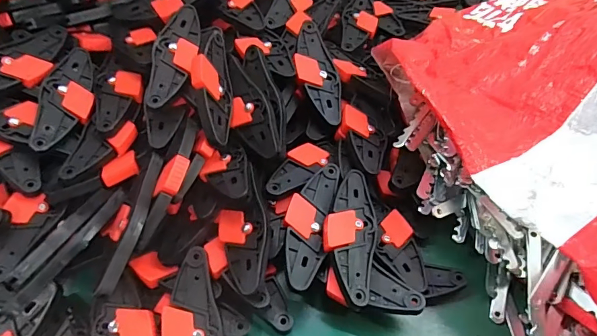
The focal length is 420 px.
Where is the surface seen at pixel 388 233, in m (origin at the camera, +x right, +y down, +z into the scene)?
(0.087, 0.063, 0.406)

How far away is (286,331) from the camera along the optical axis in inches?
14.19

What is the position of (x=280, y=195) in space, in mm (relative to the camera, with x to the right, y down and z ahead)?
(-17, 26, 398)

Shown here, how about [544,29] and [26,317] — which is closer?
[26,317]

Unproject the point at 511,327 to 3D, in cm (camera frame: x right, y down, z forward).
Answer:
(19.3, 14.4, 38.1)

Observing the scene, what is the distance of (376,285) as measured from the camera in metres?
0.360

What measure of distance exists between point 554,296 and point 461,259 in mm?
81

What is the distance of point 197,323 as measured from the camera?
34.2 centimetres

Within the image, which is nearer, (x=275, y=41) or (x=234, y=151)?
(x=234, y=151)

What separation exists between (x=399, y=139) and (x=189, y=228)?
0.228 m

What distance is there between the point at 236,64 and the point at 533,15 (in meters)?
0.310

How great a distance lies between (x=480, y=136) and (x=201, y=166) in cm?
25.5

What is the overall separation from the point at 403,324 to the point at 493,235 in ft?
0.376

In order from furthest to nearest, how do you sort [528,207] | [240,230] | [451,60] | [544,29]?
[451,60], [544,29], [240,230], [528,207]

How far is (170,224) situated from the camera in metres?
0.389

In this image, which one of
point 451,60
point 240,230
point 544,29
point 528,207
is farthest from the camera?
point 451,60

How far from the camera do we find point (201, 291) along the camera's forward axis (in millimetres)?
352

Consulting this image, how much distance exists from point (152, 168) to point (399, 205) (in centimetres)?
24.7

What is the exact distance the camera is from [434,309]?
390 millimetres

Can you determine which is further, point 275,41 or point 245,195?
point 275,41

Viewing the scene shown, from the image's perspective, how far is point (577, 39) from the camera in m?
0.377

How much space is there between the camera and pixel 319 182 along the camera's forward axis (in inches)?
15.86

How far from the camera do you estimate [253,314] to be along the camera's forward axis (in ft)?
1.224
